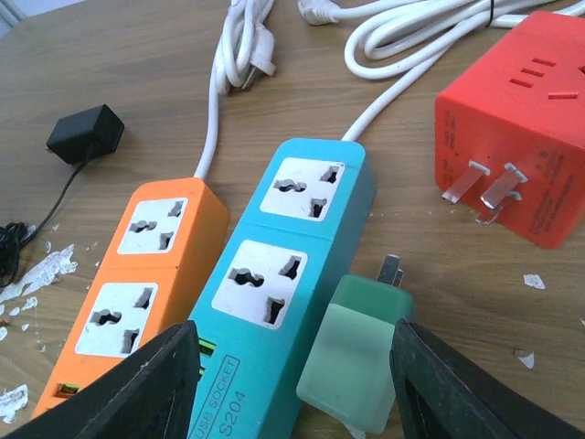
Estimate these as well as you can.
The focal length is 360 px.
- Determine if the orange power strip seen at x=165, y=247 sits right or left of the teal power strip seen at x=260, y=306 in the picture.
(A) left
(B) right
- A
- Looking at the frame, which way is the orange power strip seen at x=165, y=247 from the green plug, up or down?
(A) up
(B) down
- A
- For the green plug, the stationary target, which direction must the orange power strip seen at x=165, y=247 be moved horizontally in the image?
(A) left
(B) right
- B
